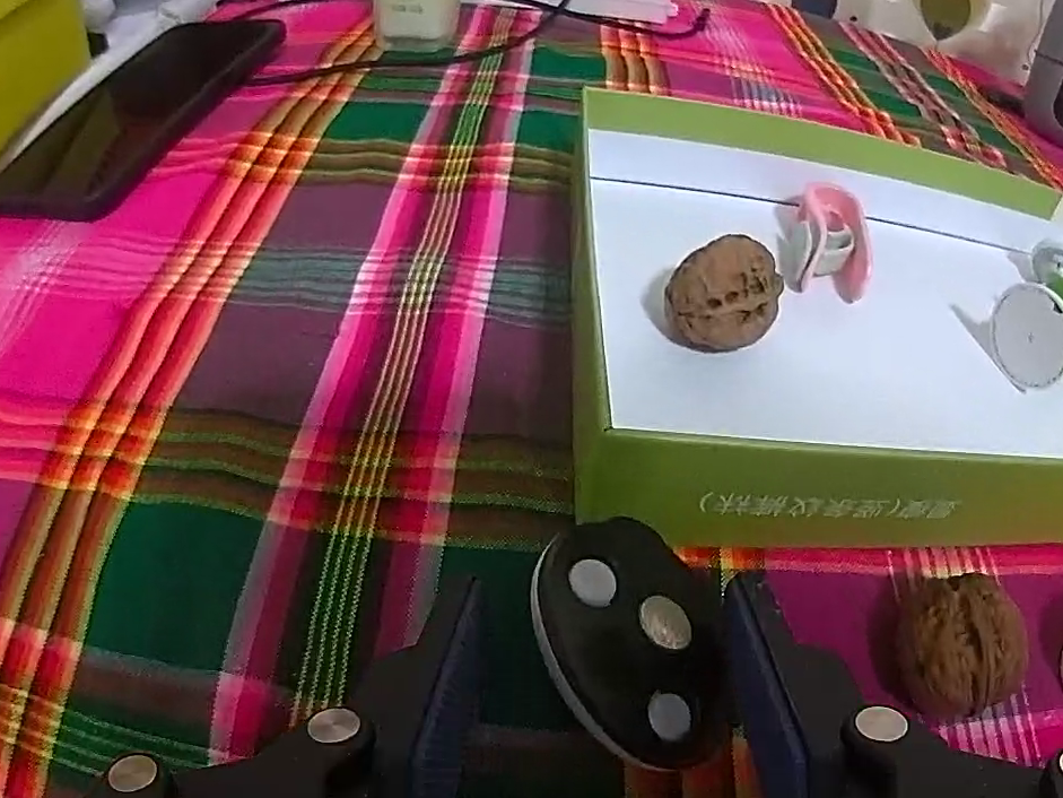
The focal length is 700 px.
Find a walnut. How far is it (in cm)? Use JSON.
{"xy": [726, 291], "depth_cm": 16.4}
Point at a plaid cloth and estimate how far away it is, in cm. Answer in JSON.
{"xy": [142, 474], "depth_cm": 13.4}
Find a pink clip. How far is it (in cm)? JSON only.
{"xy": [815, 249], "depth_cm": 20.1}
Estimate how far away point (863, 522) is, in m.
0.137
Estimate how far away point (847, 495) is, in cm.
12.9
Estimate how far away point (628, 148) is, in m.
0.222
